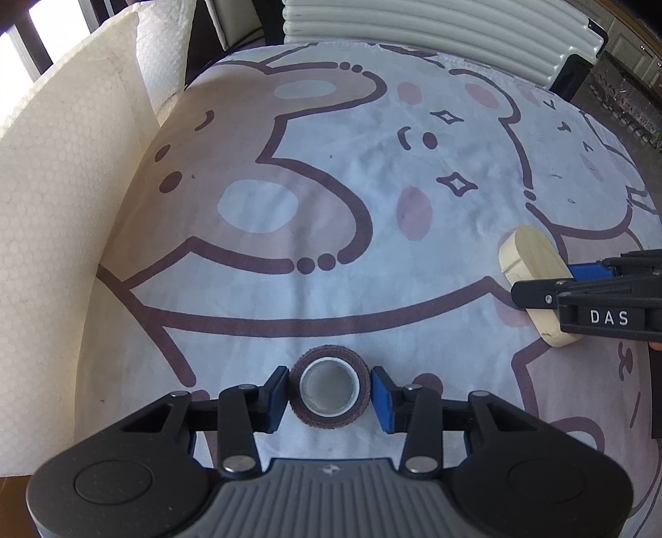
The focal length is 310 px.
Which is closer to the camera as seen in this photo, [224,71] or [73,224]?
[73,224]

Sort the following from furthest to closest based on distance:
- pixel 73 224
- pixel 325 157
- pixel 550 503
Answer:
1. pixel 325 157
2. pixel 73 224
3. pixel 550 503

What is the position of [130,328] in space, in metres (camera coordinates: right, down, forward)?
(-0.149, 0.017, 0.192)

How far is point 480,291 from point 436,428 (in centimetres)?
15.3

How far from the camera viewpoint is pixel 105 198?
0.200 m

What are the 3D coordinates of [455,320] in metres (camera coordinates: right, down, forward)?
(0.080, 0.010, 0.194)

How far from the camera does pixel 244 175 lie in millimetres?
228

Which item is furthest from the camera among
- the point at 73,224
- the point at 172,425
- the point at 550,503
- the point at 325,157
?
the point at 325,157

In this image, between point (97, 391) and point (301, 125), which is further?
point (301, 125)

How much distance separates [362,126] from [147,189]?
20.4 centimetres

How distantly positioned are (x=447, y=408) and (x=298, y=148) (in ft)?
0.758

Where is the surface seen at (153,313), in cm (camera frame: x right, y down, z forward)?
(-12.9, 0.5, 19.5)

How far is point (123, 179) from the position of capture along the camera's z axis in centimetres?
22.1

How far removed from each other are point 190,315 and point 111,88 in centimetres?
20.4

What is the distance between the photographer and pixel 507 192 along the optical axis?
0.764 feet

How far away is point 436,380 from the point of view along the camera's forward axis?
0.594 feet

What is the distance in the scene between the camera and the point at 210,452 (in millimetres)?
155

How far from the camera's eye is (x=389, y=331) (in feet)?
0.625

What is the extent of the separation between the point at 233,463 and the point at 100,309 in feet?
0.713

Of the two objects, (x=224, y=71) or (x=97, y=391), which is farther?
(x=224, y=71)

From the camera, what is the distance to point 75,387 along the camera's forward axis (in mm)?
178

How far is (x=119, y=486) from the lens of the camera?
45 millimetres

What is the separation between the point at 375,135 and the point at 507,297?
17.6 cm
